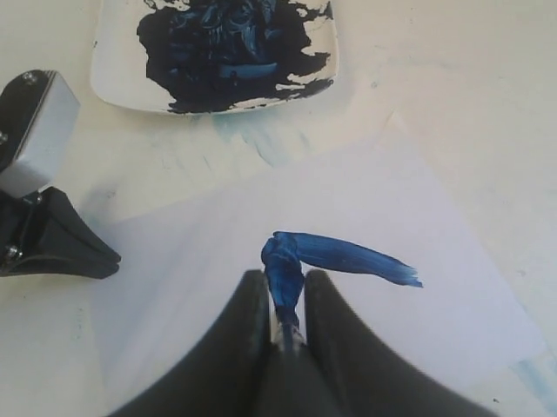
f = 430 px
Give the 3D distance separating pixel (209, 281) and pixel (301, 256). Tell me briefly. Somewhere around 0.074 metres.
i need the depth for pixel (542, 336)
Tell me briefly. Approximately 0.310 metres.
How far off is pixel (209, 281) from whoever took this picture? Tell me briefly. 0.331 metres.
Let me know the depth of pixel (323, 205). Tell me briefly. Maybe 0.361 metres.
